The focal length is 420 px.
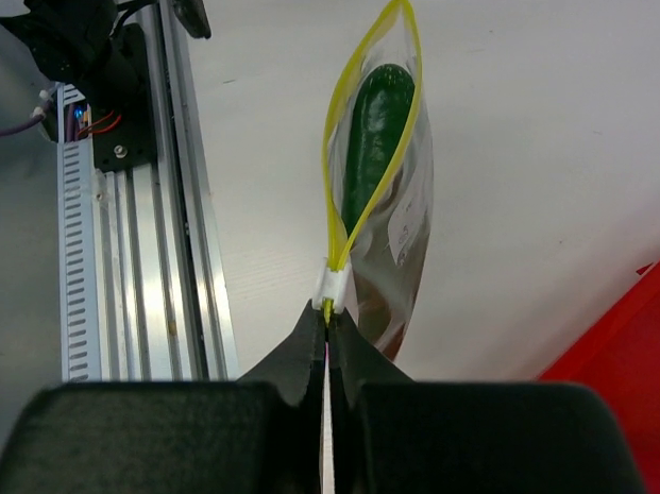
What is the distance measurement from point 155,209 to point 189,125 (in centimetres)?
10.5

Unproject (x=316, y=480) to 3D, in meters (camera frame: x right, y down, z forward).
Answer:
(-0.002, 0.040, 0.070)

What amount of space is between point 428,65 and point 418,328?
28.6 centimetres

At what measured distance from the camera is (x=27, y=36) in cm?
36.6

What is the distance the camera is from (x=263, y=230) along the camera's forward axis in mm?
418

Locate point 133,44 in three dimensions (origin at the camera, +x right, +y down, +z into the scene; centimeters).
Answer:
(-24.0, -24.8, 50.8)

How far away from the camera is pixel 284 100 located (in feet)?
1.525

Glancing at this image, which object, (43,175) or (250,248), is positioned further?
(43,175)

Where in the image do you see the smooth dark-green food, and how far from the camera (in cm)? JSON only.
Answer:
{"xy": [371, 142], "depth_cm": 14.2}

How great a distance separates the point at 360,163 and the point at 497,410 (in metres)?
0.115

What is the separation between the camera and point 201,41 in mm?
509

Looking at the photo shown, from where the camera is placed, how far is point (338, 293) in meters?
0.121

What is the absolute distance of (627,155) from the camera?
15.53 inches

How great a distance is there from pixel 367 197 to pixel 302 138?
329 millimetres

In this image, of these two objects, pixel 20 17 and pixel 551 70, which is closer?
pixel 20 17

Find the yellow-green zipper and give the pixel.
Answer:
[327, 154]

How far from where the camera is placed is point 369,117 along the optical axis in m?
0.145

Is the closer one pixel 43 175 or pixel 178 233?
pixel 178 233

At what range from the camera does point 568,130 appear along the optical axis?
41.0 cm
